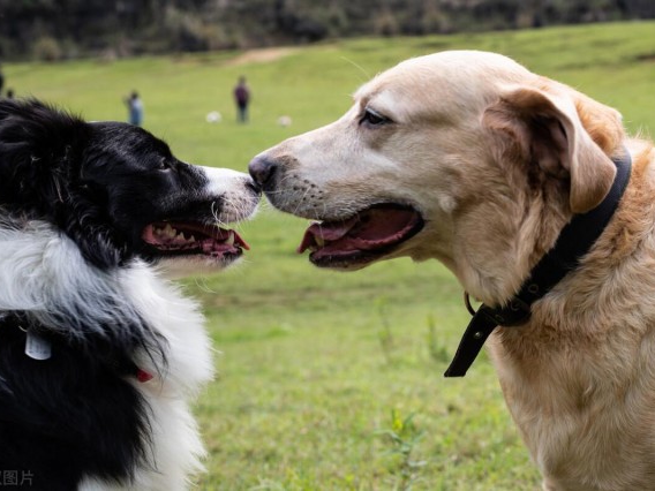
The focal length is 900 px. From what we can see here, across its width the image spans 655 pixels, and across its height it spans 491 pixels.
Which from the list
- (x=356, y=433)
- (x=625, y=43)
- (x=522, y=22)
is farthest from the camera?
(x=522, y=22)

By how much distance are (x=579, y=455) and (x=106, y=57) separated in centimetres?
5707

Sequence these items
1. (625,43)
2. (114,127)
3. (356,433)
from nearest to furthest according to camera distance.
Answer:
1. (114,127)
2. (356,433)
3. (625,43)

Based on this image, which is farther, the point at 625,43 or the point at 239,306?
the point at 625,43

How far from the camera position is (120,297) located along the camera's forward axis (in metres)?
3.64

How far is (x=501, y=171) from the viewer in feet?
10.6

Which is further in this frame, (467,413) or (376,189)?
(467,413)

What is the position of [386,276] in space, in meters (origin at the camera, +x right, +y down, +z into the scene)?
(0.98, 0.50, 14.83)

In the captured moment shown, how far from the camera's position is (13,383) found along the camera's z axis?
3350mm

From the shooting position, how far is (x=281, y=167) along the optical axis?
357cm

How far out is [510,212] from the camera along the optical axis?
3218 mm

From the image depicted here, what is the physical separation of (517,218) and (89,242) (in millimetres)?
1666

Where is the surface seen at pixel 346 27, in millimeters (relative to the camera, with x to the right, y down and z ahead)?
(1238, -14203, 58615)

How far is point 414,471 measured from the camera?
4710 millimetres

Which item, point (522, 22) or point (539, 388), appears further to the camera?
point (522, 22)

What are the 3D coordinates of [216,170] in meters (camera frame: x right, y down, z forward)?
(-0.51, -0.35, 4.17)

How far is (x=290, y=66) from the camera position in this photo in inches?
1816

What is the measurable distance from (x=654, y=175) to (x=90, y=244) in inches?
85.6

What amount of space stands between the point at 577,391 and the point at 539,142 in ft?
2.90

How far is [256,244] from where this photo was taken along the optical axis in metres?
16.8

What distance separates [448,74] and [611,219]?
0.80 metres

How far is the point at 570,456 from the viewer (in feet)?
10.4

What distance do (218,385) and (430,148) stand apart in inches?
224
